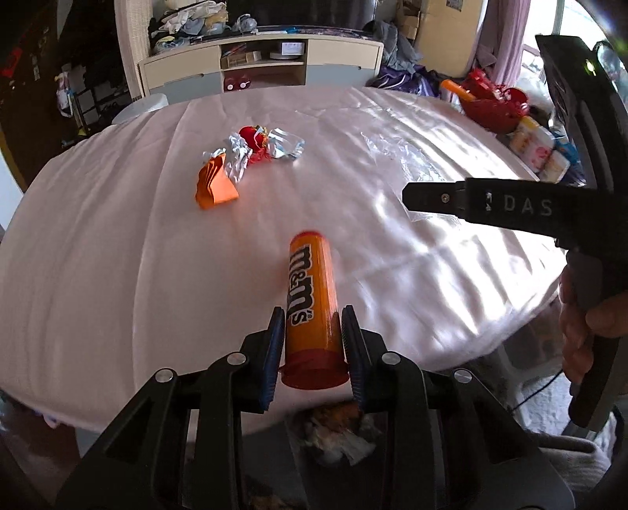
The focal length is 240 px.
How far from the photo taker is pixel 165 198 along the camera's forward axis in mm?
203

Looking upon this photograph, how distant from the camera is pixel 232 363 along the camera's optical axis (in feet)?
0.24

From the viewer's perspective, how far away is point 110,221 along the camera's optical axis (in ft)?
0.60

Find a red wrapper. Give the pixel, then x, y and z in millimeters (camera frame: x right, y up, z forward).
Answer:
(251, 135), at (-67, 124, 231)

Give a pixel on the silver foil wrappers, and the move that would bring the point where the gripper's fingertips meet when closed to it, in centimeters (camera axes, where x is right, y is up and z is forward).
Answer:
(240, 157), offset (-7.0, 12.5, 7.9)

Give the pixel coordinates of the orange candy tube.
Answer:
[312,302]

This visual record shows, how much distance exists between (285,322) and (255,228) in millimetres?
101

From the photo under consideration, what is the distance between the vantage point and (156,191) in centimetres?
20.8

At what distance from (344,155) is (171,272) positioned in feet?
0.71

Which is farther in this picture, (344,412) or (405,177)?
(344,412)

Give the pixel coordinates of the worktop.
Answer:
(98,275)

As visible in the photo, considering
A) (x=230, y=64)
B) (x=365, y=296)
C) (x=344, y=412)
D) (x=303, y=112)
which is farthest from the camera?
(x=230, y=64)

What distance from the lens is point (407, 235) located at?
199 millimetres

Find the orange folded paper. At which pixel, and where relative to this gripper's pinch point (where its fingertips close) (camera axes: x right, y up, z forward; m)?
[214,184], offset (-0.079, 0.088, 0.044)

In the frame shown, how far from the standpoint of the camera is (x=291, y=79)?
4.165 ft

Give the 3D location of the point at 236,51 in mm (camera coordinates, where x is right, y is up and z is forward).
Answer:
(-468, 1199, 1011)

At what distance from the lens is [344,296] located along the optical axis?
0.531ft

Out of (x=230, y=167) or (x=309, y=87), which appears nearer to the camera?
(x=230, y=167)

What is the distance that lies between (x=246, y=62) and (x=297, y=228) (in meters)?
1.50

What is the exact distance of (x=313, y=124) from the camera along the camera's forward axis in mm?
307

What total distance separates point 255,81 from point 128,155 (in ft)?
4.56

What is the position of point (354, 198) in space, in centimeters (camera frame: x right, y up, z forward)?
(3.7, 5.0, 22.0)
